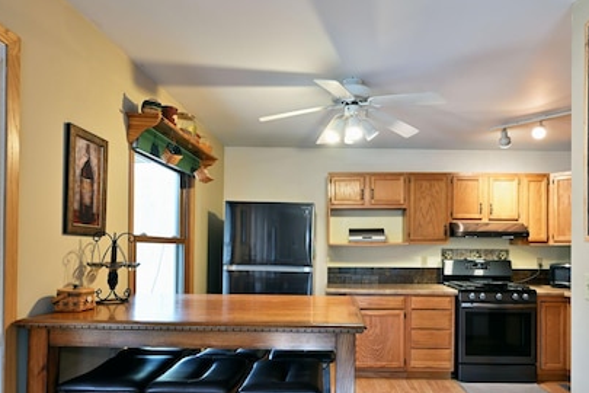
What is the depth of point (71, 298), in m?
1.862
